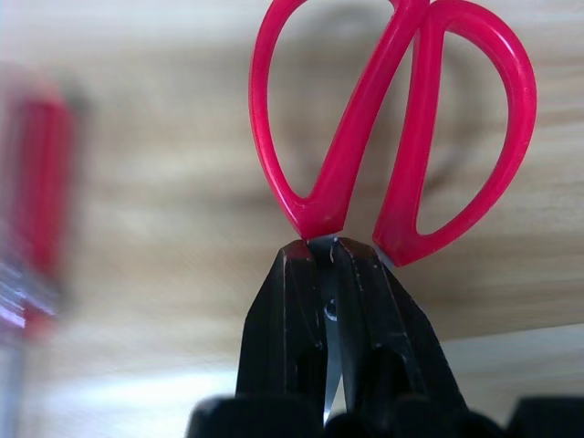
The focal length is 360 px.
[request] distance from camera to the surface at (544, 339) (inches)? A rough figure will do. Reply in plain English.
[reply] Looks like 5 inches.
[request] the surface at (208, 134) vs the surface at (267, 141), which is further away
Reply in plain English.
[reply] The farther one is the surface at (208, 134).
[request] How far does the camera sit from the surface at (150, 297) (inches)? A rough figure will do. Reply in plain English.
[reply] It's roughly 5 inches from the lens.
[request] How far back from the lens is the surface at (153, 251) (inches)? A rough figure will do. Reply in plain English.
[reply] 5 inches.
